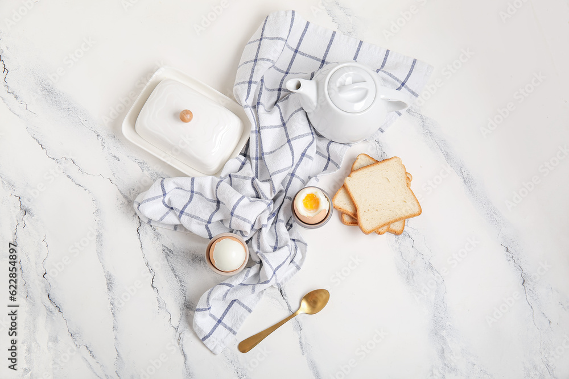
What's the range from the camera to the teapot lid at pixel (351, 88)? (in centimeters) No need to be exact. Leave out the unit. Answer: 63
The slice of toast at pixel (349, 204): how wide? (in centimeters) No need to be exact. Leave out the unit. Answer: 11
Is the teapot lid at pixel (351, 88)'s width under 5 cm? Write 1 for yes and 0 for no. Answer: 0
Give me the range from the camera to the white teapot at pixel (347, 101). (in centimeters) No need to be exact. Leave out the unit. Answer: 63
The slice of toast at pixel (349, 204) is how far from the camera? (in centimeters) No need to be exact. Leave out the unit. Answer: 70
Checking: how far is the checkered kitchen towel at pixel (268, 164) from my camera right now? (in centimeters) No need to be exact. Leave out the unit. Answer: 69
